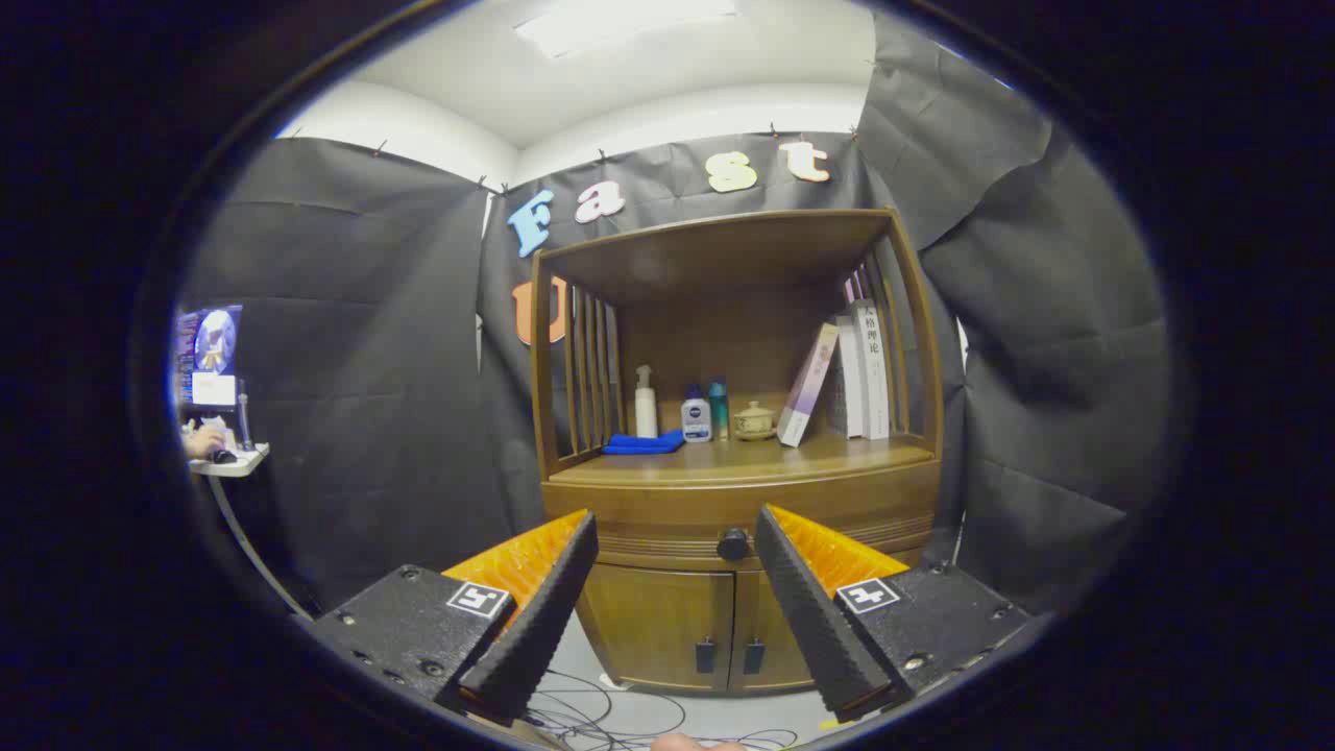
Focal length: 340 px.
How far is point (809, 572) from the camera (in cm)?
8.2
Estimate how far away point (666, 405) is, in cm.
77.7
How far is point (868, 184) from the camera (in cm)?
88.6
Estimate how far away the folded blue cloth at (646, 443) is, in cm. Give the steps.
True size ≈ 15.9 cm
Edges: (603, 446), (685, 441)
Size in pixels = √((685 - 603)² + (446 - 441)²) = 82 px
Depth = focal length · true size / size in pixels = 340 · 15.9 / 82 = 65.9 cm
